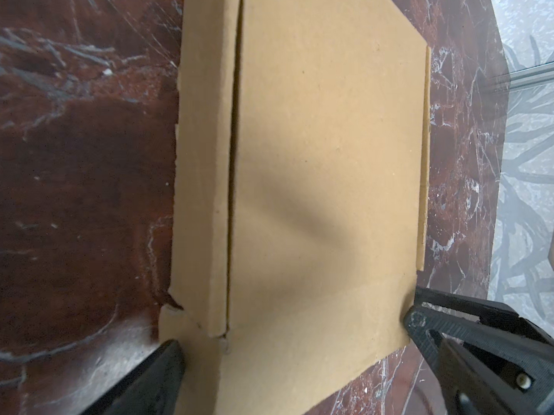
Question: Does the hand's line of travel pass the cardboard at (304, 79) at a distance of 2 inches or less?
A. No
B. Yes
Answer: A.

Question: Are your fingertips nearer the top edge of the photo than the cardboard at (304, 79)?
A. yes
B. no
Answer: B.

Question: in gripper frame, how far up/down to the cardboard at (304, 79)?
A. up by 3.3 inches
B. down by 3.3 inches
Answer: A.

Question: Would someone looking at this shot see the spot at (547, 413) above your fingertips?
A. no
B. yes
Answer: A.

